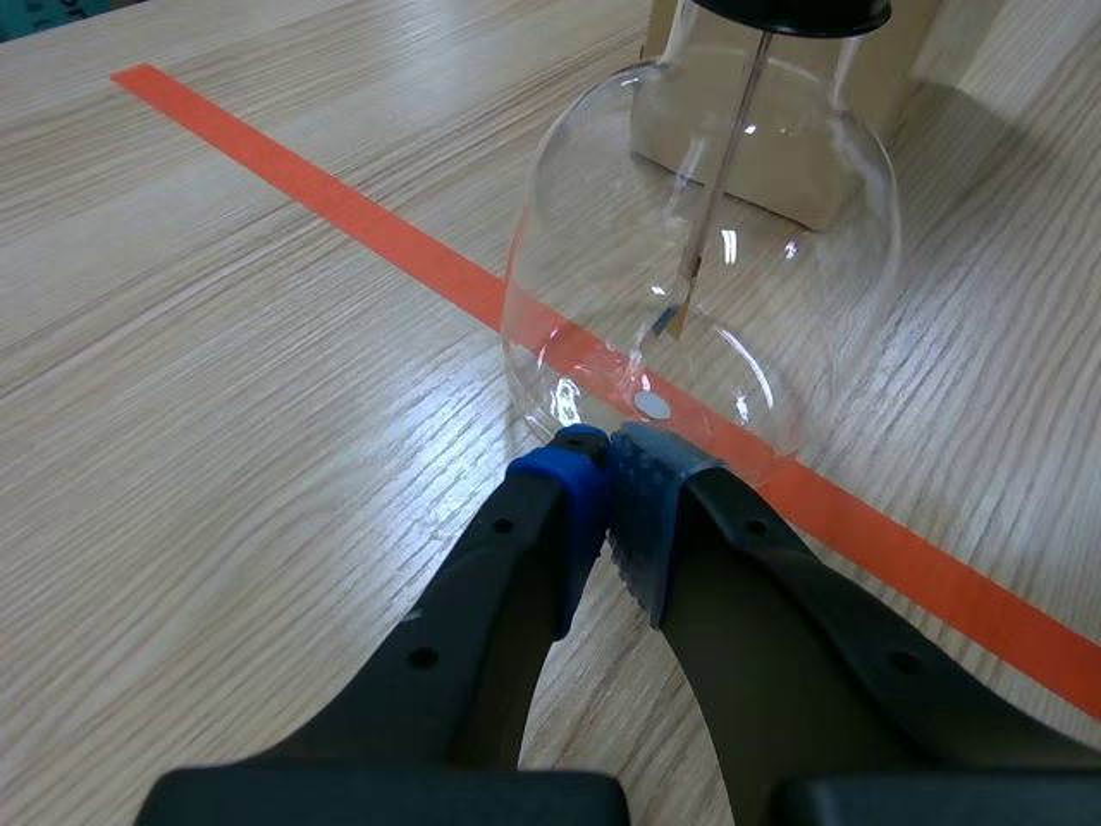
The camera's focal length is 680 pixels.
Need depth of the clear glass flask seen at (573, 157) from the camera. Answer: around 285 millimetres
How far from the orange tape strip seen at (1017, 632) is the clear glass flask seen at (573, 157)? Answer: around 230 millimetres
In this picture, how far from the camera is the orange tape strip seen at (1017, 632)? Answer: around 170 millimetres
